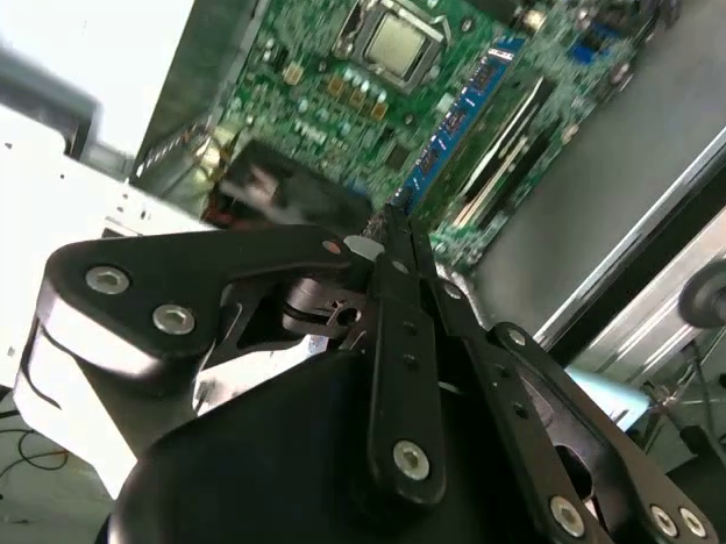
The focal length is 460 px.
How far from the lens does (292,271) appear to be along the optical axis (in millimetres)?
108

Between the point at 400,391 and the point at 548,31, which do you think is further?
the point at 548,31

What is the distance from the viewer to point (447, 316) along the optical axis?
11.8 cm

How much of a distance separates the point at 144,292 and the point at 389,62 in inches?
11.68

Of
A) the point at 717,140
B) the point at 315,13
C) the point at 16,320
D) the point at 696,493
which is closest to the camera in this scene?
the point at 717,140

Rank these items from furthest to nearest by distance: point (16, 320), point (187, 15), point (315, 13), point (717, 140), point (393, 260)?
point (16, 320) > point (315, 13) > point (717, 140) > point (187, 15) > point (393, 260)

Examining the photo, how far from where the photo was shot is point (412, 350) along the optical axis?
0.296 feet

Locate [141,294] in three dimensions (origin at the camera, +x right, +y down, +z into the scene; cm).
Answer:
(-3.7, 0.4, 7.6)

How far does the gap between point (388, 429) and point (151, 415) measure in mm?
37

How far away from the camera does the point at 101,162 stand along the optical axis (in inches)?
8.53

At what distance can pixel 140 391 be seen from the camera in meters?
0.073

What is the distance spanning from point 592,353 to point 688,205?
30.2 centimetres

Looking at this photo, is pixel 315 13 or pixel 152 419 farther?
pixel 315 13

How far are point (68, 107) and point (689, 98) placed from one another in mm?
338

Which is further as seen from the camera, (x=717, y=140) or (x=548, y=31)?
(x=548, y=31)

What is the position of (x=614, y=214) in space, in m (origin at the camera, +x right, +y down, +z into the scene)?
(0.159, -0.036, 0.288)

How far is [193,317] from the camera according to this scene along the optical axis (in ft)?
0.253

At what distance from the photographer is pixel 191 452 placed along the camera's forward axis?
60 millimetres

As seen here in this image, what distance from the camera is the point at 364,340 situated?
98 mm

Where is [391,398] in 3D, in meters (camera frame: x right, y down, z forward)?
(0.005, 0.021, 0.076)

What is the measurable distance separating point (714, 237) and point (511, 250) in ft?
0.713

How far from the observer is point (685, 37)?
297 millimetres

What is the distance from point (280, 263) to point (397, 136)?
27.9cm
